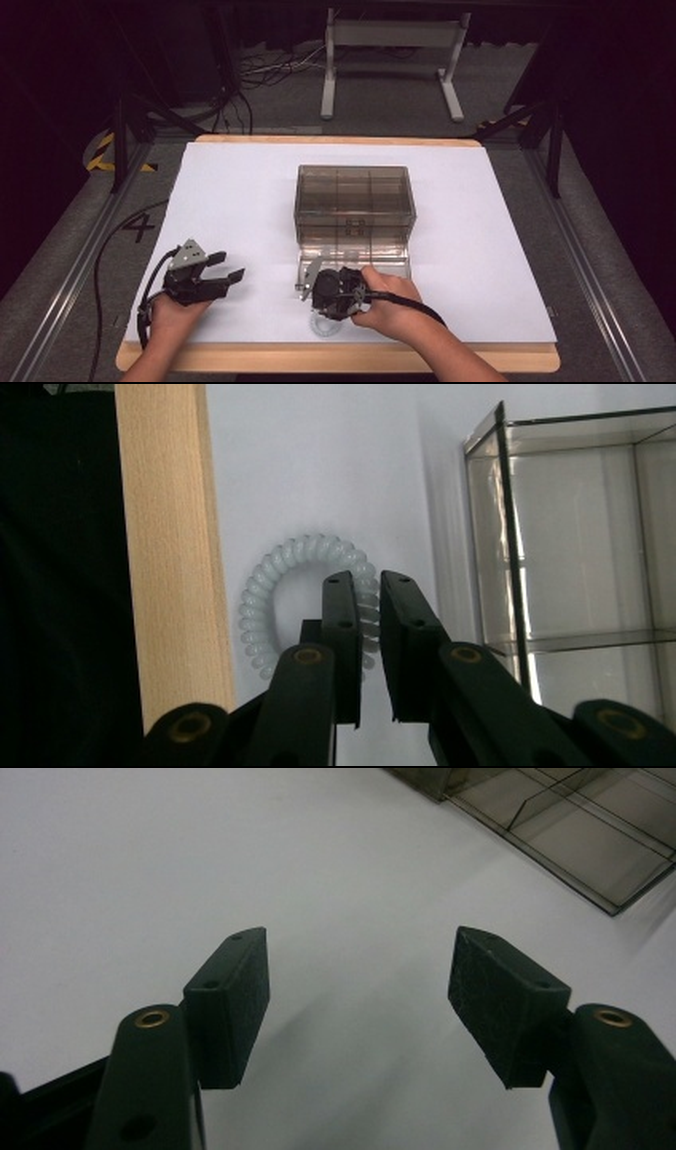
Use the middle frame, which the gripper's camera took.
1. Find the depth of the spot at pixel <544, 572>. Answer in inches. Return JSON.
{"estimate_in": 5.2}
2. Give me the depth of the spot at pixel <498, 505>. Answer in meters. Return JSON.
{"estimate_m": 0.133}
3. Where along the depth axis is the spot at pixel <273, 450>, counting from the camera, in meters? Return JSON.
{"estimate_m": 0.130}
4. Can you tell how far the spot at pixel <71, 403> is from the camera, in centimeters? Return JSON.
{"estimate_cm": 23.7}
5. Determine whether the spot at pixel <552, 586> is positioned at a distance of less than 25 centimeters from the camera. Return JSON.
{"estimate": true}
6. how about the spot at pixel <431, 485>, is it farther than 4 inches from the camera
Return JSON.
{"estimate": true}
